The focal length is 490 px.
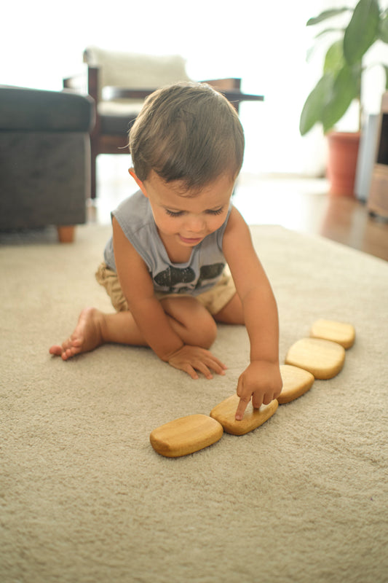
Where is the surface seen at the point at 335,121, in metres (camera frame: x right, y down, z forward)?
(0.66, -0.79, 2.29)

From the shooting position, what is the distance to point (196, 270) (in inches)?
34.9

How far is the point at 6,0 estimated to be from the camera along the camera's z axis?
9.71 ft

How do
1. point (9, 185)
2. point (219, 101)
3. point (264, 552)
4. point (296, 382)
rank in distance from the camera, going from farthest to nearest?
point (9, 185) → point (296, 382) → point (219, 101) → point (264, 552)

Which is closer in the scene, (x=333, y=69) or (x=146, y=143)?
(x=146, y=143)

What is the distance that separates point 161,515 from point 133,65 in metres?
2.78

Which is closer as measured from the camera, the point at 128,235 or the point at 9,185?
the point at 128,235

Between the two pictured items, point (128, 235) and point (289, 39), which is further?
point (289, 39)

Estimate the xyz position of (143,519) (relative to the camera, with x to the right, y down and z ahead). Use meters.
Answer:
(-0.05, 0.24, 0.51)

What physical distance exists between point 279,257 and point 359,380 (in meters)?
0.78

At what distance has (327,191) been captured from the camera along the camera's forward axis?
132 inches

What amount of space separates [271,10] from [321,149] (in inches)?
43.2

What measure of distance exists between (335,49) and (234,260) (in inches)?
78.5

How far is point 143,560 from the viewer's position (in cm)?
46

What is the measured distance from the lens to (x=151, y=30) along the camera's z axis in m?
3.33

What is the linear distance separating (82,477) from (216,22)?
11.8 ft

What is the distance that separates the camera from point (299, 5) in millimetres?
3613

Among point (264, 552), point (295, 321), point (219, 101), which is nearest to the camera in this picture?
point (264, 552)

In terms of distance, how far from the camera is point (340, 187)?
10.6ft

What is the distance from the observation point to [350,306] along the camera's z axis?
116 cm

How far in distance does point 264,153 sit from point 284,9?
102 centimetres

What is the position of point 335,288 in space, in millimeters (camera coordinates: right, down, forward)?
(369, -9, 1282)

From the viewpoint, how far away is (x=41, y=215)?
1.64 metres
